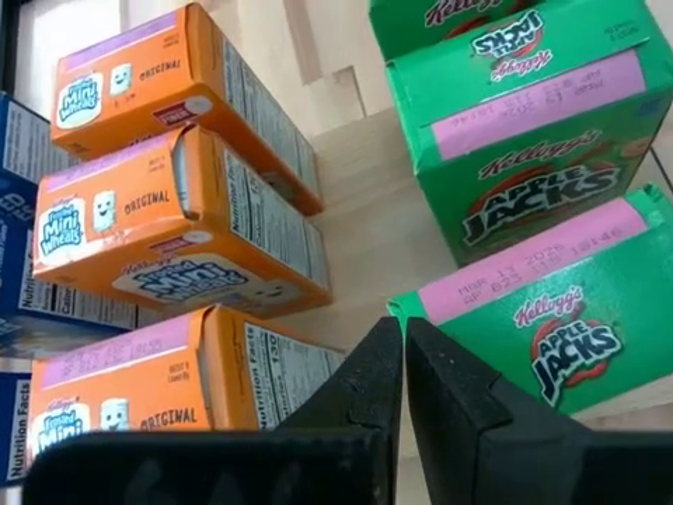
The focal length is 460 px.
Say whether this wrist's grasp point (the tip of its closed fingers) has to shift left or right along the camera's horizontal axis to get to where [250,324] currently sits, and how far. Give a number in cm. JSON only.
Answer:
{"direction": "left", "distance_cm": 4.5}

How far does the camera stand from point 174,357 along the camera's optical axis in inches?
5.19

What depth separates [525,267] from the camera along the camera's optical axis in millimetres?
107

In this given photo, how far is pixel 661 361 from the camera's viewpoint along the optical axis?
0.09 metres

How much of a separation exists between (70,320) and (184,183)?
11.1cm

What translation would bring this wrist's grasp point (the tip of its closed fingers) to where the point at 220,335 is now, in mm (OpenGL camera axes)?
(-50, -4, -27)

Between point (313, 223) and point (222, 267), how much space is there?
9.6 cm

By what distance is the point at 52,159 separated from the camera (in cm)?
22.8

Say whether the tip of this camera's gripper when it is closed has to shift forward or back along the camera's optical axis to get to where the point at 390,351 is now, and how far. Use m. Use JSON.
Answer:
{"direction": "back", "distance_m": 0.025}

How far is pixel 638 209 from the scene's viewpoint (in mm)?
103

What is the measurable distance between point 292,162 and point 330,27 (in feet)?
0.65

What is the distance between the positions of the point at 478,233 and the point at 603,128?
6.4 cm

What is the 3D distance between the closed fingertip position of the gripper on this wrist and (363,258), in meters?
0.15

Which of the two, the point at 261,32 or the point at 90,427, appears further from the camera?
the point at 261,32

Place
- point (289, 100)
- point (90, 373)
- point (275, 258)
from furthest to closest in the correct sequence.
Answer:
point (289, 100) > point (275, 258) > point (90, 373)

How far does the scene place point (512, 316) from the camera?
0.10m

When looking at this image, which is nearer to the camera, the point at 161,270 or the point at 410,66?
the point at 410,66

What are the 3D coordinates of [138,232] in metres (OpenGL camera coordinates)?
(-0.065, 0.007, -0.153)

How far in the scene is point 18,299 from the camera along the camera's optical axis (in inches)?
7.67

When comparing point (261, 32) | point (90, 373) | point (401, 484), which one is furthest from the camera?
point (261, 32)

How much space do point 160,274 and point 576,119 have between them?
0.16 m

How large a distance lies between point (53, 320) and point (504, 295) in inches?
7.76

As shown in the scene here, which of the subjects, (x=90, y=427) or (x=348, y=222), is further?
(x=348, y=222)

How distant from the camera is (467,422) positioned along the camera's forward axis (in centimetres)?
6.0

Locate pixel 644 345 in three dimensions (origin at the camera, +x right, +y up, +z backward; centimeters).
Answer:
(6.7, -2.0, -9.4)

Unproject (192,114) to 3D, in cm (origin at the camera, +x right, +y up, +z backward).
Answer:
(-5.6, 5.4, -18.2)

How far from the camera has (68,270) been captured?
16.8cm
